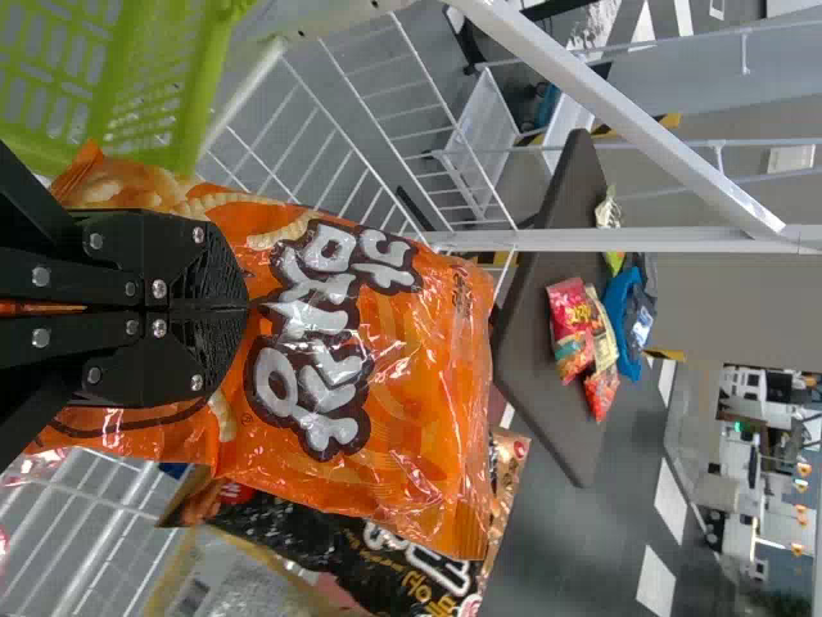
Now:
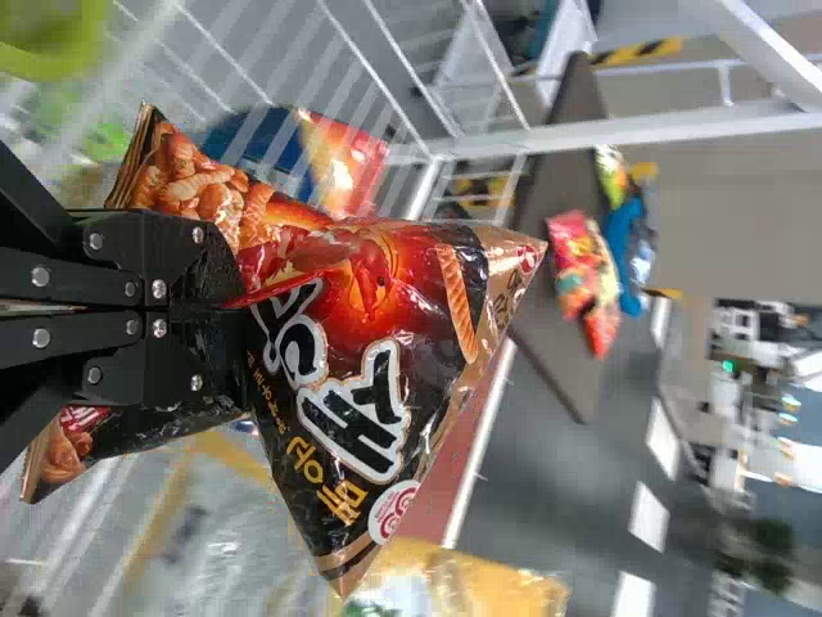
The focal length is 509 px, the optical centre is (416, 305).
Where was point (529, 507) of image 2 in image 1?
[530, 569]
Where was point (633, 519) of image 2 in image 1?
[641, 587]
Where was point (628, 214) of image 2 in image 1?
[627, 280]
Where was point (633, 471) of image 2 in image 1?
[640, 535]
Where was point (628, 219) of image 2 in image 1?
[627, 285]
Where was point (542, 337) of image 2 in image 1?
[540, 401]
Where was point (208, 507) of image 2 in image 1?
[210, 583]
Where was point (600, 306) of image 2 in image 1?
[598, 370]
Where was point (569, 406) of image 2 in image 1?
[568, 470]
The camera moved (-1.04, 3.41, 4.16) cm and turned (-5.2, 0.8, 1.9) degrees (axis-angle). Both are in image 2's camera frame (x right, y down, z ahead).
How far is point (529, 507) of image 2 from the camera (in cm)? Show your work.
In image 1: (530, 569)
Lens distortion: small
Without the rotation = (530, 569) rotated by (5.2, -0.8, -1.9) degrees = (526, 509)
Parallax in x = 526 − 529 = -3 px, too small to triangulate
Depth ≈ 321.0 cm
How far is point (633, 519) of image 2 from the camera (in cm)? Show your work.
In image 1: (641, 587)
Lens distortion: small
Without the rotation = (641, 587) rotated by (5.2, -0.8, -1.9) degrees = (631, 521)
Parallax in x = 631 − 633 = -2 px, too small to triangulate
Depth ≈ 506.9 cm
